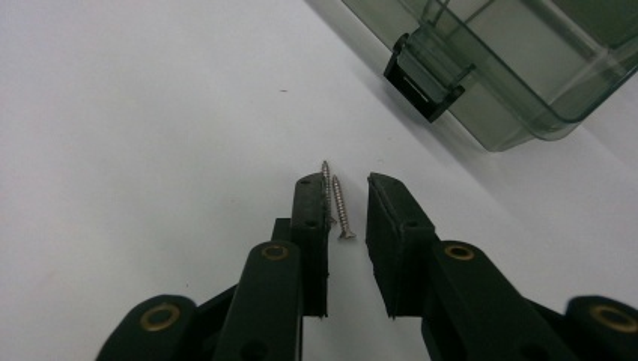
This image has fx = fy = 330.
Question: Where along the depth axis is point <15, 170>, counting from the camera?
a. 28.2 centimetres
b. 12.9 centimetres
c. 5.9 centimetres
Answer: b.

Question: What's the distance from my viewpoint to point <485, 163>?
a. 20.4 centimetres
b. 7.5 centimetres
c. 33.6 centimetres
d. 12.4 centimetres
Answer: d.

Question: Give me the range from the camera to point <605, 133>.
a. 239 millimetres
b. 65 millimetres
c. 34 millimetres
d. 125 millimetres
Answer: d.

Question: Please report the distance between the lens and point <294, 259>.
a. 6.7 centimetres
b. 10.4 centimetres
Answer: a.

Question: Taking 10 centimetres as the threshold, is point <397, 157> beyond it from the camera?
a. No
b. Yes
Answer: b.

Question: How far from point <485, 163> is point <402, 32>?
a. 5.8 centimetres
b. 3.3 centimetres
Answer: a.

